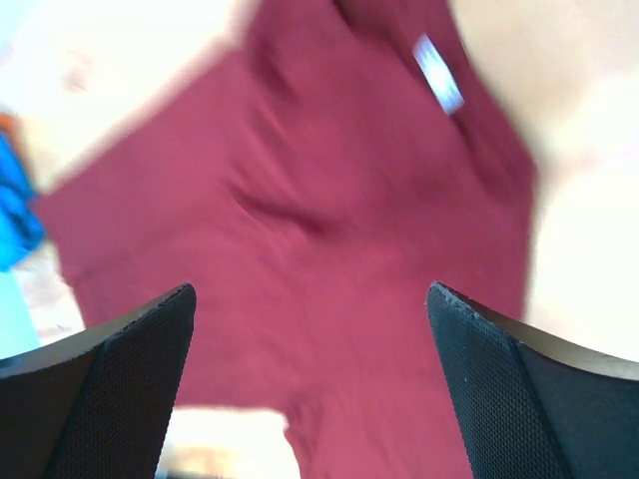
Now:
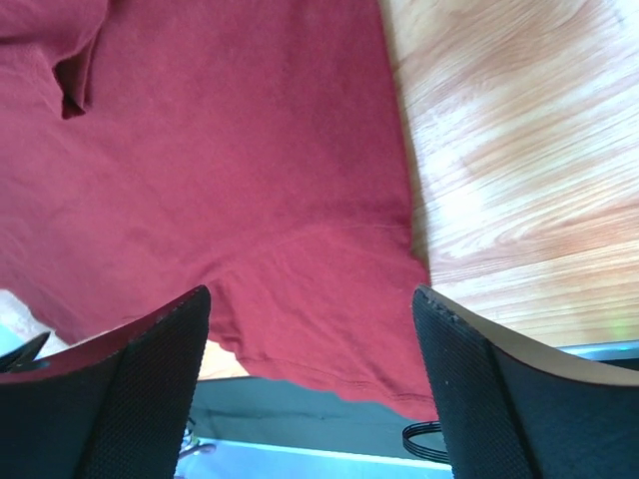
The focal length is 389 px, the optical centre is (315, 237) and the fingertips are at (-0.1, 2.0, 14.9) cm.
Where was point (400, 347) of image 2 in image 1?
out of view
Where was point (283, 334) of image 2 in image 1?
[356, 461]
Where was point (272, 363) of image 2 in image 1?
out of view
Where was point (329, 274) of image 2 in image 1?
[423, 423]
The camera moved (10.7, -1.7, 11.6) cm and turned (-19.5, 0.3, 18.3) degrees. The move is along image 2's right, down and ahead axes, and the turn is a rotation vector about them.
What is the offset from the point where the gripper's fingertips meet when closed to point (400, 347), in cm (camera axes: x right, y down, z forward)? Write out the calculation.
In image 1: out of view, so can't triangulate
Depth by eye ≈ 25.0 cm
Right of the camera = (x − centre x) × depth / focal length = (400 − 315) × 25.0 / 389 = 5.5 cm
Down from the camera = (y − centre y) × depth / focal length = (347 − 237) × 25.0 / 389 = 7.1 cm
Offset = (right, down, depth) − fingertips = (5.5, 7.1, 25.0) − (-0.1, 2.0, 14.9) = (5.6, 5.1, 10.1) cm
Would the fingertips close on that exact spot? no
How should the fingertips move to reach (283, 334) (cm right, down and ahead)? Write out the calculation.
In image 1: (356, 461)
Lens distortion: small
Corrected for the turn = (356, 461) rotated by (19.5, -0.3, -18.3) degrees = (390, 290)
Shift in x = 390 − 283 = 107 px
Pixels from centre = 390 − 315 = 75 px
Depth = (focal length × move right − pixels from centre × move ahead) / shift = (389 × 10.7 − 75 × 11.6) / 107 = (4162.3 − 870) / 107 = 3292.3 / 107 = 30.8 cm
Right of the camera = (x − centre x) × depth / focal length = (283 − 315) × 30.8 / 389 = -2.5 cm
Down from the camera = (y − centre y) × depth / focal length = (334 − 237) × 30.8 / 389 = 7.7 cm
Offset = (right, down, depth) − fingertips = (-2.5, 7.7, 30.8) − (-0.1, 2.0, 14.9) = (-2.4, 5.7, 15.9) cm
Would the fingertips close on that exact spot? no
